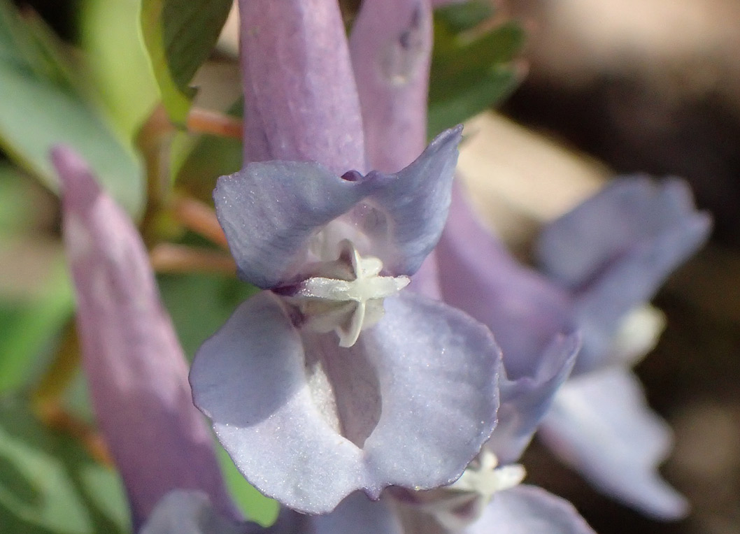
Query: how far away is the bluish green leaf @ x=470, y=67 from the camera in this shot
(in inches) Roughly is fine. Answer in JSON.
Result: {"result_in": 3}
Query: What is the depth value of the corydalis flower @ x=354, y=373 in inches? Roughly is fine. Answer in JSON.
Result: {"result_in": 2}
Query: Of the point at x=346, y=107 and the point at x=541, y=290, which sits deeper in the scene? Answer in JSON.
Result: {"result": "point at x=541, y=290"}
Query: For this image, determine the depth of the point at x=367, y=300. (in inches) Roughly is fine. Answer in JSON.
Result: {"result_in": 2}
